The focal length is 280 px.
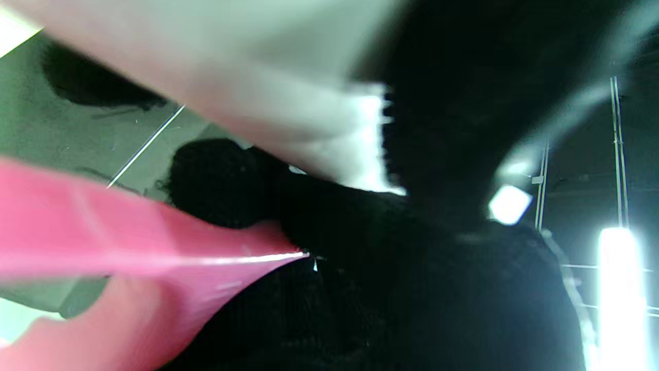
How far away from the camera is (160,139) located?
412mm

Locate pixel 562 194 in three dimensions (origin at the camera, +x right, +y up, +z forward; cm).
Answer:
(183.2, -3.4, 211.0)

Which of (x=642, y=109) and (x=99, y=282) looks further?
(x=642, y=109)

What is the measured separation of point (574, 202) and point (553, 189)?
6.62 inches

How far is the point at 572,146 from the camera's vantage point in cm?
229.5

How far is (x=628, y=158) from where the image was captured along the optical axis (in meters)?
2.011

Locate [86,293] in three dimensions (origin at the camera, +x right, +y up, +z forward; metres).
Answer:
(-0.291, -0.128, 0.343)

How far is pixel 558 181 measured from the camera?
218.7 centimetres

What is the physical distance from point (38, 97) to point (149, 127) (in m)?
0.123

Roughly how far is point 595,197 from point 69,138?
2804 millimetres

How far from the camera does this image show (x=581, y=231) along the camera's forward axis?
190.0 cm

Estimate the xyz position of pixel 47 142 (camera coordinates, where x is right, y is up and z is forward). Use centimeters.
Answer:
(-34.1, 5.8, 34.4)

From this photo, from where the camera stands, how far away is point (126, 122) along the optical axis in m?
0.392

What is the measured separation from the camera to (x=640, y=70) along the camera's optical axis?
232.6 cm

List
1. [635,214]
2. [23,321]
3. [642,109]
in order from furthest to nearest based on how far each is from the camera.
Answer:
[642,109] → [635,214] → [23,321]

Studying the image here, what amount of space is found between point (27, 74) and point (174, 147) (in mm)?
183

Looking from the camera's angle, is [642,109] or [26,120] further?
[642,109]

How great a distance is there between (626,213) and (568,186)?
0.377 m

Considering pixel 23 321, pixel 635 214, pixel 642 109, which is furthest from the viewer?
pixel 642 109

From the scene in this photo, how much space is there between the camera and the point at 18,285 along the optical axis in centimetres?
31.3

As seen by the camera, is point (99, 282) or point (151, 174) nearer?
point (99, 282)

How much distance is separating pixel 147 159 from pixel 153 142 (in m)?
0.027

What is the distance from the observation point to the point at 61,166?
348 millimetres
